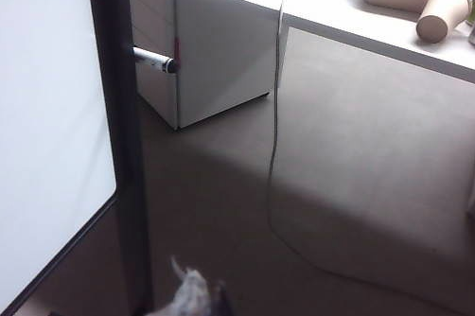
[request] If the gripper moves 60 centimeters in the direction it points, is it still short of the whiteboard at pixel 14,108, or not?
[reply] nope
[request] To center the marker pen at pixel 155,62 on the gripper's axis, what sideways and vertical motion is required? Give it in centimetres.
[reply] left: 9.5 centimeters, down: 8.3 centimeters
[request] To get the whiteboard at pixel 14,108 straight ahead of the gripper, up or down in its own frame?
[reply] down
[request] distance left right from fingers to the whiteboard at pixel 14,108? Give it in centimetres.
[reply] left: 18.3 centimeters
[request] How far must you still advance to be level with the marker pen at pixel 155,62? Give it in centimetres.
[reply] 37.0 centimeters
